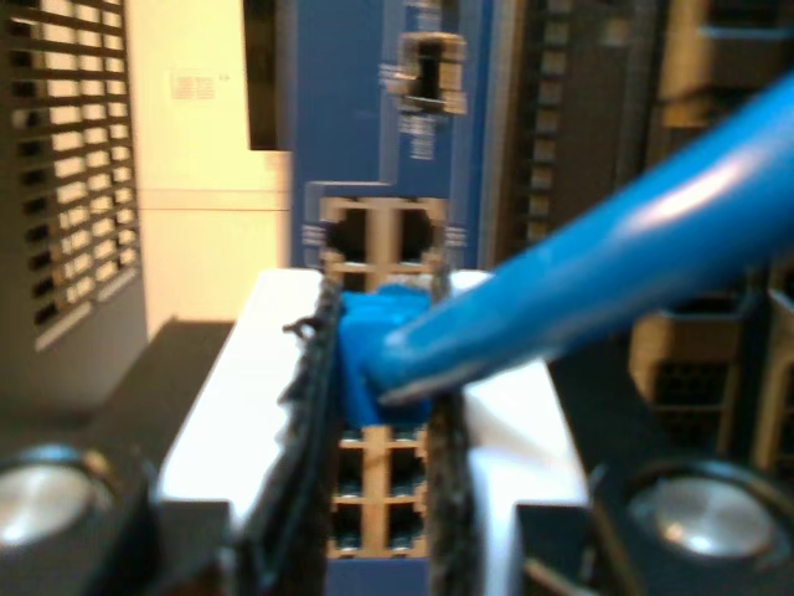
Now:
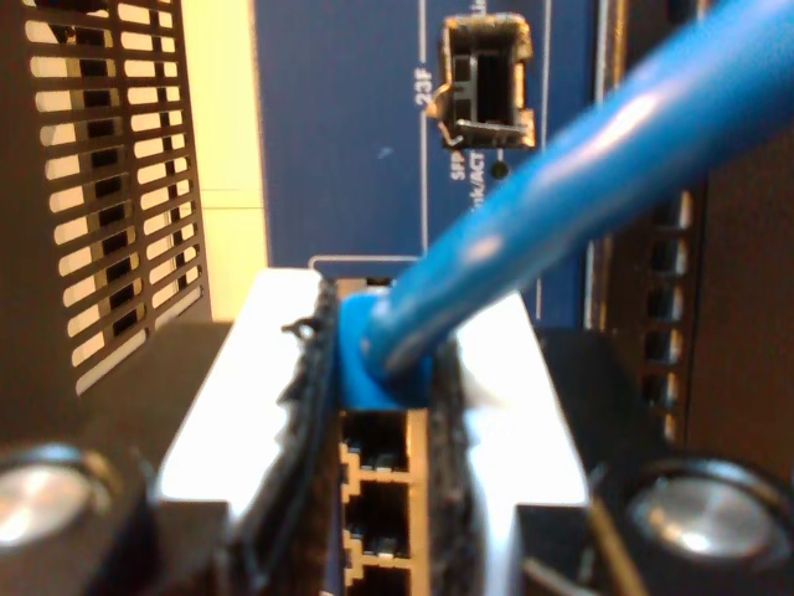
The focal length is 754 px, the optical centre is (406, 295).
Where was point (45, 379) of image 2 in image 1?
[10, 333]
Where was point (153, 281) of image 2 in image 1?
[97, 257]
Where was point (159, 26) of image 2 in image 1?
[105, 25]
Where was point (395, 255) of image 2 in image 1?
[362, 181]
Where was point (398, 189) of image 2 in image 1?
[366, 138]
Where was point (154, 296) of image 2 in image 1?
[98, 271]
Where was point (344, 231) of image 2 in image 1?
[330, 164]
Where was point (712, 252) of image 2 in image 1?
[552, 177]
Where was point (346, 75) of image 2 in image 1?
[336, 64]
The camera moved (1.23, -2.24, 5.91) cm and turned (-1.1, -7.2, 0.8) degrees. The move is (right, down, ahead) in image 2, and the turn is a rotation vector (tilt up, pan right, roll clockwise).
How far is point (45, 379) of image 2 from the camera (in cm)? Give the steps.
Match in image 1: (10, 333)
Lens distortion: small
Corrected for the turn = (10, 333) rotated by (1.1, 7.2, -0.8) degrees = (125, 321)
Parallax in x = 125 - 45 = 80 px
Pixels from centre = 125 - 406 = -281 px
Depth = (focal length · move right - pixels from centre · move ahead) / parallax = (754 · 1.23 - (-281) · 5.91) / 80 = (927.42 - (-1660.71)) / 80 = 2588.13 / 80 = 32.4 cm
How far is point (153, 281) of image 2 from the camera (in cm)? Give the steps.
Match in image 1: (97, 257)
Lens distortion: small
Corrected for the turn = (97, 257) rotated by (1.1, 7.2, -0.8) degrees = (202, 248)
Parallax in x = 202 - 153 = 49 px
Pixels from centre = 202 - 406 = -204 px
Depth = (focal length · move right - pixels from centre · move ahead) / parallax = (754 · 1.23 - (-204) · 5.91) / 49 = (927.42 - (-1205.64)) / 49 = 2133.06 / 49 = 43.5 cm
